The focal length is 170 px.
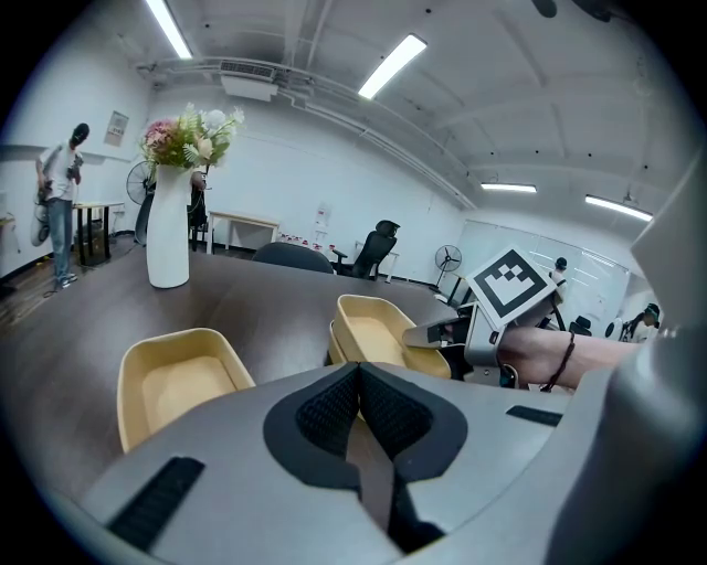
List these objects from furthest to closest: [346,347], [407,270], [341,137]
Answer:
[407,270] > [341,137] > [346,347]

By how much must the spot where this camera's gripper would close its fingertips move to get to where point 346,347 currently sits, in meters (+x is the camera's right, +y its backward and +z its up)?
(-0.018, -0.081, -0.025)

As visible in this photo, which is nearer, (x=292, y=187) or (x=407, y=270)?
(x=292, y=187)

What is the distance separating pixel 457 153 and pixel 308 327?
4873 mm

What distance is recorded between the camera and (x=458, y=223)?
14.102 ft

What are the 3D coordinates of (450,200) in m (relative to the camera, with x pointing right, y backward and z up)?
(2.612, -3.958, 2.219)

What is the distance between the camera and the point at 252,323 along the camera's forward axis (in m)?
0.250

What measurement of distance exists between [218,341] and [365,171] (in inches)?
141.18

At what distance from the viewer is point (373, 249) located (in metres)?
1.767

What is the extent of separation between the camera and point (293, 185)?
8.501 ft

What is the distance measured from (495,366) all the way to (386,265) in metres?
3.751

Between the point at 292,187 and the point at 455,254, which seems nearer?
the point at 292,187

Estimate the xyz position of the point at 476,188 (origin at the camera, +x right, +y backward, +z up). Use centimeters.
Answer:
(348.0, -378.4, 266.1)

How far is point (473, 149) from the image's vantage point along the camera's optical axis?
8.705ft

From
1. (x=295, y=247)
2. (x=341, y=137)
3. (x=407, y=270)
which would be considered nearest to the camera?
(x=295, y=247)

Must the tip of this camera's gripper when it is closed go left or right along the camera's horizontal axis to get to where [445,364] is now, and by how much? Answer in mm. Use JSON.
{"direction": "right", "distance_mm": 104}

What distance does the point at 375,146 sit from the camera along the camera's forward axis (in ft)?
9.219

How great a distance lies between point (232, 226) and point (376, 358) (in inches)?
130.28

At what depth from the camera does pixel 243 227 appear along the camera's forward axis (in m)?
2.562

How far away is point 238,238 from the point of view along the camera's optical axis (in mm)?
2588

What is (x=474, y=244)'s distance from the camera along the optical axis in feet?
12.881

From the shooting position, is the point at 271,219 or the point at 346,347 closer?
the point at 346,347

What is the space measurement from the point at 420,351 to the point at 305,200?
312.0 cm

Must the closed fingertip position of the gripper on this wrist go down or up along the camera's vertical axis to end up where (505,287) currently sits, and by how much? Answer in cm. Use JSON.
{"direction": "up", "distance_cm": 4.8}

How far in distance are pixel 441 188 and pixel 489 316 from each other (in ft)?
15.903

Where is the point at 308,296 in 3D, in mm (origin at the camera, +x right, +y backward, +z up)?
(-114, -405, -38)

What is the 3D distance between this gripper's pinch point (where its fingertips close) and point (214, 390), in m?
0.166
